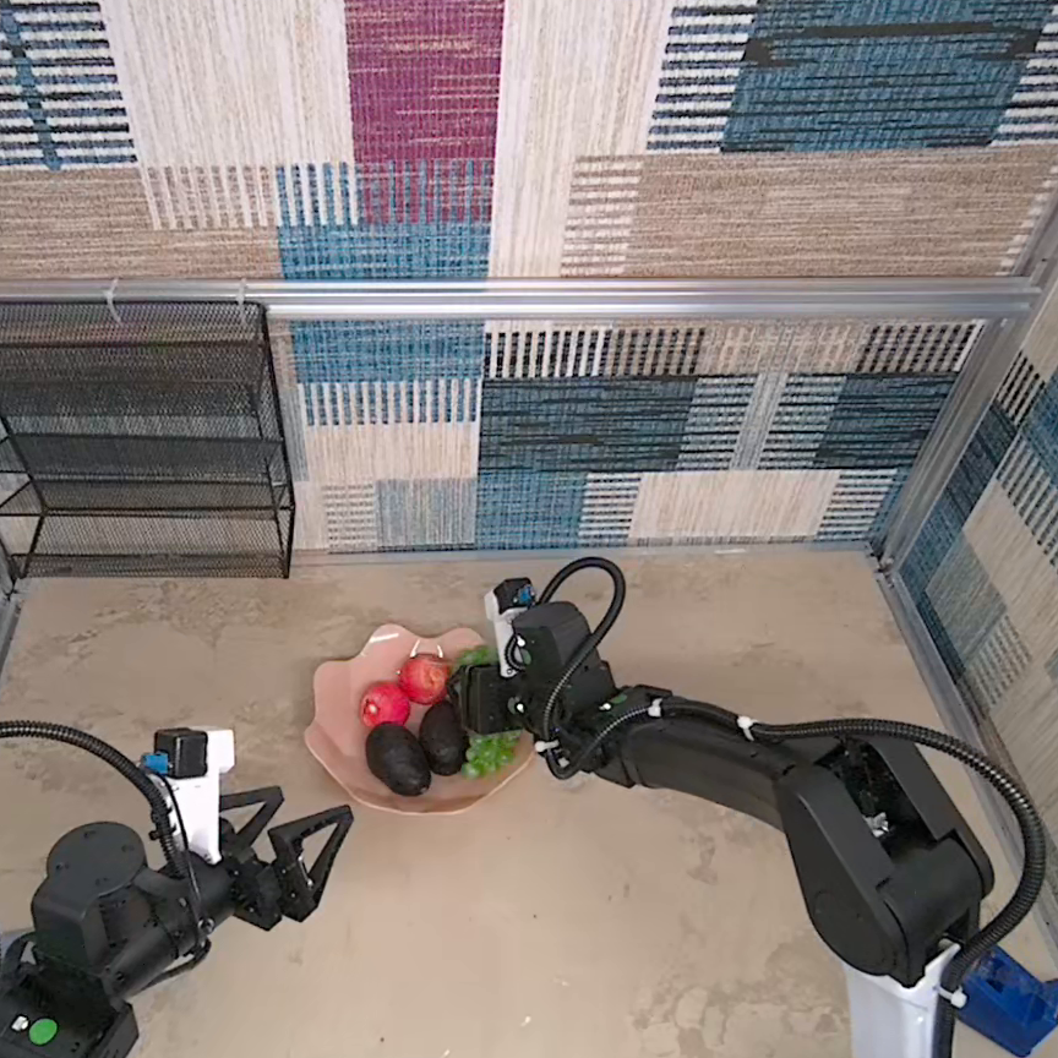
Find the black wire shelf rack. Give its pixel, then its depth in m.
(88, 440), 1.124 m
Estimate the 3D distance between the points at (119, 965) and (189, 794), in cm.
11.6
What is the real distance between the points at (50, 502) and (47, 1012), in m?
0.765
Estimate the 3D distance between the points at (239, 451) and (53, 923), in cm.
73.1
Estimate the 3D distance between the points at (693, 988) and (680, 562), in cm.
56.7
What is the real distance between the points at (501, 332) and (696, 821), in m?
0.573
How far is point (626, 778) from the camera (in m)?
0.736
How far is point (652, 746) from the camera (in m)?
0.698
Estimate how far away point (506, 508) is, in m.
1.225
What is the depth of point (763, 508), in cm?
123.1
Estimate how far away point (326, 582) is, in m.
1.220
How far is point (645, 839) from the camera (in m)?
0.975
